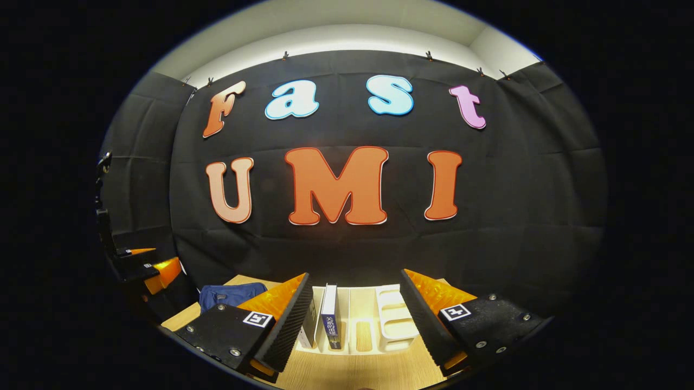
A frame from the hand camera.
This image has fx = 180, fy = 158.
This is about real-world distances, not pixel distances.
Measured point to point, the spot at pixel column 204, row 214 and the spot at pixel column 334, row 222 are 56.9 cm apart.
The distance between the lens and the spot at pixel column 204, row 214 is 54.6 cm.
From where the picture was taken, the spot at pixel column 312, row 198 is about 60.8 cm away.
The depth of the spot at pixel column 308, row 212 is 61.3 cm.
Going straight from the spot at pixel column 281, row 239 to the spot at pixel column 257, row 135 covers 48.5 cm.
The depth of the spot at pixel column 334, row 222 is 62.2 cm.
